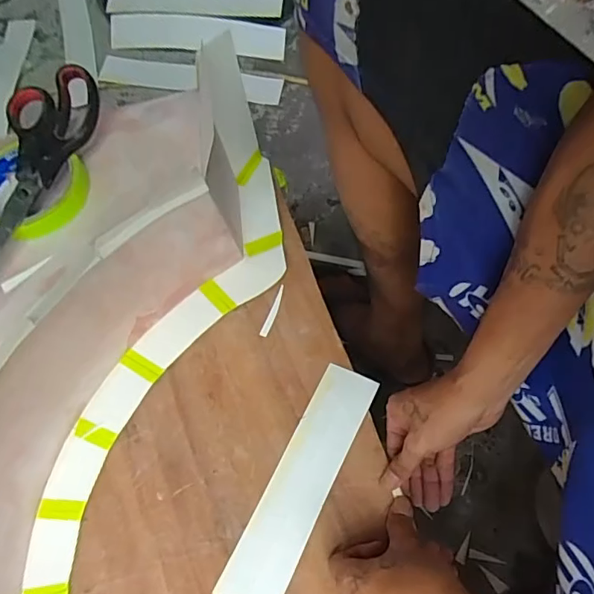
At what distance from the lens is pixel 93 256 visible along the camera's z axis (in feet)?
1.407

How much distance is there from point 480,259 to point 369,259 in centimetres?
15.5

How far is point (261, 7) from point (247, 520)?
1008 mm

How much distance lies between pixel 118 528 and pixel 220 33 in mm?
952

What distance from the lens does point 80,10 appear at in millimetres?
1171

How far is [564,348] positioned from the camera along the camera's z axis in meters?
0.362

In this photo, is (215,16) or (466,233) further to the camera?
(215,16)

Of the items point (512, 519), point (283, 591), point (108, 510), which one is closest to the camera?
point (283, 591)

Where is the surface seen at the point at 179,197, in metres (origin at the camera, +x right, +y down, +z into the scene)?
(-0.099, -0.083, 0.439)

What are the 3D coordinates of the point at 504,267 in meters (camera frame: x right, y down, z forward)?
(0.156, -0.022, 0.364)

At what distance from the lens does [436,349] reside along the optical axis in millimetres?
749

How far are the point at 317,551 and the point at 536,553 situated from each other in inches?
14.79

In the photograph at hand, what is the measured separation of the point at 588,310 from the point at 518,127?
0.138m

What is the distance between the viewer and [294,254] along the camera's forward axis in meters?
0.557

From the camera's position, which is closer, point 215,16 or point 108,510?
point 108,510

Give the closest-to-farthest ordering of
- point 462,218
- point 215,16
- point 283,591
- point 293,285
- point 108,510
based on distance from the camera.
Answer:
point 462,218, point 283,591, point 108,510, point 293,285, point 215,16

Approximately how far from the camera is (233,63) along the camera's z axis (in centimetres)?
103.7

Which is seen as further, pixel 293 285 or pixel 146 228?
pixel 293 285

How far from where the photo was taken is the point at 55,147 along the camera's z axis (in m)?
0.439

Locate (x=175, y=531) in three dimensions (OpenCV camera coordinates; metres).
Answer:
(-0.111, 0.216, 0.442)

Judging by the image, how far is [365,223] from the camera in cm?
47.0

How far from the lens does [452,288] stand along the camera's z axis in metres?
0.409

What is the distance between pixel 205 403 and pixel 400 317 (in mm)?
251
